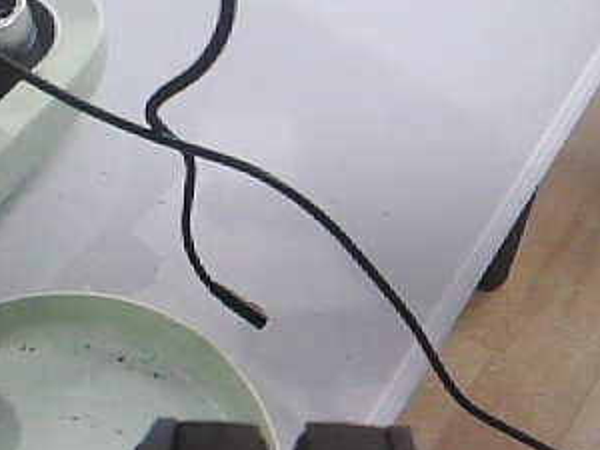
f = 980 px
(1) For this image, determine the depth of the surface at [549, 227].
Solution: about 140.0 centimeters
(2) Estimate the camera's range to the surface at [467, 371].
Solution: about 127.9 centimeters
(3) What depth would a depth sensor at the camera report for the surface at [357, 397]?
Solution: about 41.4 centimeters
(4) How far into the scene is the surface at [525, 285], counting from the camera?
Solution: about 135.1 centimeters
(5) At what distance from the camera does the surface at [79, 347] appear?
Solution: about 41.6 centimeters
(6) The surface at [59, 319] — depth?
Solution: about 41.6 centimeters
